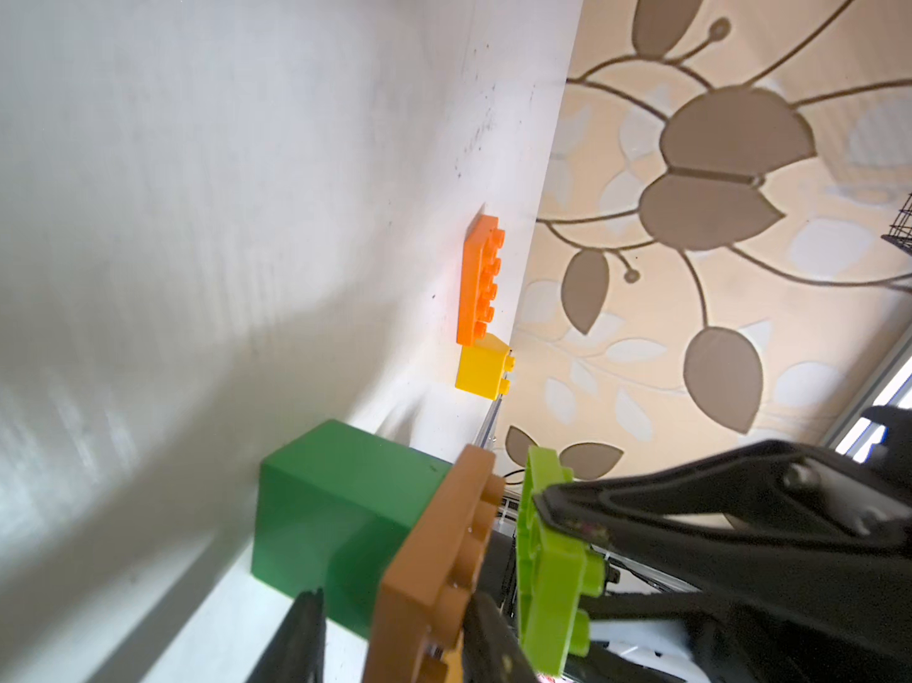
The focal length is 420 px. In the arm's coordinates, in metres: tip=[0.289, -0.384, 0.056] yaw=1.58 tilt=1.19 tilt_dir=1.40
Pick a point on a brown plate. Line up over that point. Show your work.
Brown plate: at (419, 588)
Going straight down, the gripper lands at: (353, 595)
Offset right in the image ≈ -0.007 m, after correcting for the viewing angle (in raw pixels, the point is right of the landing spot)
Offset up in the image ≈ 0.028 m
Image right, in the arm's axes = (cos(yaw), sin(yaw)) = (cos(1.58), sin(1.58)) = (-0.009, 1.000)
Image up, in the arm's axes = (-sin(yaw), cos(yaw)) = (-1.000, -0.009)
Move = offset right × image right + offset up × image up = -0.007 × (-0.009, 1.000) + 0.028 × (-1.000, -0.009) = (-0.028, -0.007) m
New position = tip + move = (0.289, -0.384) + (-0.028, -0.007) = (0.261, -0.391) m
Length of the move = √((-0.028)² + (-0.007)²) = 0.029 m
Lined up already (within 0.02 m)? 0.029 ≥ 0.02, so no
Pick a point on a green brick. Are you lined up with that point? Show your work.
Green brick: at (335, 515)
Going straight down, the gripper lands at: (353, 595)
Offset right in the image ≈ 0.006 m, after correcting for the viewing angle (in raw pixels, the point is left of the landing spot)
Offset up in the image ≈ 0.019 m
Image right, in the arm's axes = (cos(yaw), sin(yaw)) = (cos(1.58), sin(1.58)) = (-0.009, 1.000)
Image up, in the arm's axes = (-sin(yaw), cos(yaw)) = (-1.000, -0.009)
Move = offset right × image right + offset up × image up = 0.006 × (-0.009, 1.000) + 0.019 × (-1.000, -0.009) = (-0.019, 0.006) m
New position = tip + move = (0.289, -0.384) + (-0.019, 0.006) = (0.270, -0.378) m
Length of the move = √((-0.019)² + 0.006²) = 0.01992 m
Lined up (within 0.02 m)? 0.01992 < 0.02, so yes
